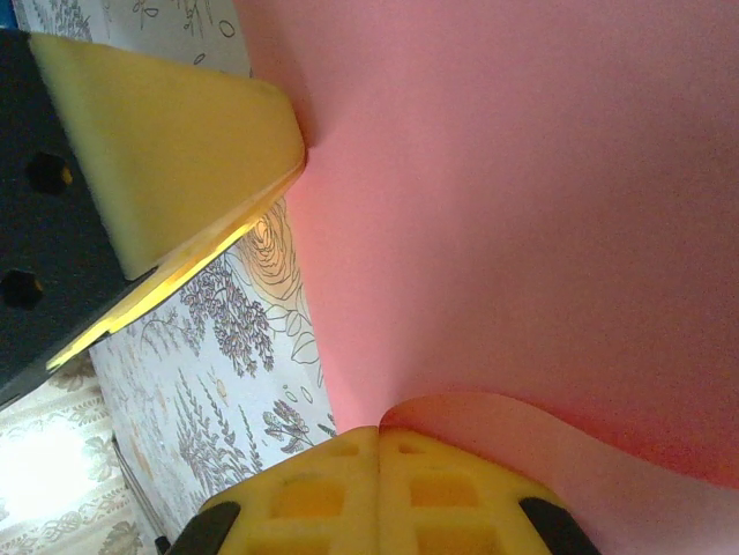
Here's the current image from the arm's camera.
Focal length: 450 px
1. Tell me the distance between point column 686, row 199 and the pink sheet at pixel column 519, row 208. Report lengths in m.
0.02 metres
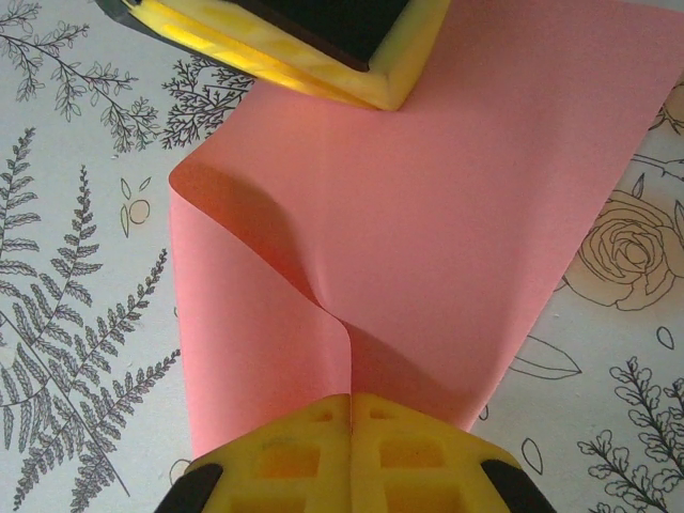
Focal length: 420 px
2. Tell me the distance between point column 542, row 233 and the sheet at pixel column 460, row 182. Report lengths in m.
0.02 metres
